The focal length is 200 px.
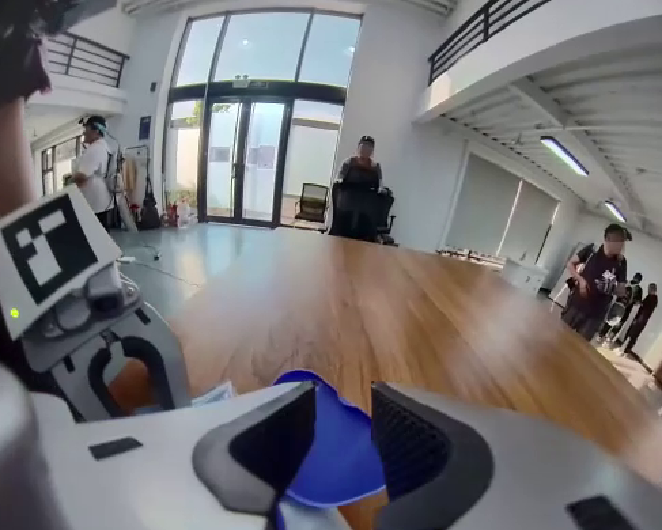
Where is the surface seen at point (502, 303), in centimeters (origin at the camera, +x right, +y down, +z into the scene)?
(50.5, 10.7, 49.0)

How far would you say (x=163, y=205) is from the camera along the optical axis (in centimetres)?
346.0

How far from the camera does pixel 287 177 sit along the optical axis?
142.95 inches

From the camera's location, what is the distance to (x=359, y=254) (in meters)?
0.678

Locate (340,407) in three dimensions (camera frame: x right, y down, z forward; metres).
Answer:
(0.007, 0.110, 0.138)

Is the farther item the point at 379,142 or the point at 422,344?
the point at 379,142

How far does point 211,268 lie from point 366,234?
5.689 feet

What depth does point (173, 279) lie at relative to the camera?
1.808m

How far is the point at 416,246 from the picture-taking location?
3701 mm

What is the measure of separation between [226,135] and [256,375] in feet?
14.689

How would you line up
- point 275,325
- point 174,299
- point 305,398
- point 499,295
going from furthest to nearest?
point 174,299
point 499,295
point 275,325
point 305,398

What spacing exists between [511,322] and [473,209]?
4077 millimetres

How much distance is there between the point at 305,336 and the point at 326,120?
3.975 metres

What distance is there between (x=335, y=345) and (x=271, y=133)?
4.137 m

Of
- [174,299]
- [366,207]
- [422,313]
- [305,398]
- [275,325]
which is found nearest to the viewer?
[305,398]

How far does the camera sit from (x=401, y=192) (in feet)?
11.066

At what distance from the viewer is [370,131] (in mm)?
3047

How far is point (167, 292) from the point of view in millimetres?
1588

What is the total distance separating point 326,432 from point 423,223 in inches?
155.08

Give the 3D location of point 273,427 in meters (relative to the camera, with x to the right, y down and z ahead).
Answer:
(-0.022, 0.060, 0.062)

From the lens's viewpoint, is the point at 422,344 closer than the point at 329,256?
Yes

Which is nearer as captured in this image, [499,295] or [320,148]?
[499,295]

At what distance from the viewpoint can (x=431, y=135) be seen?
3016 millimetres
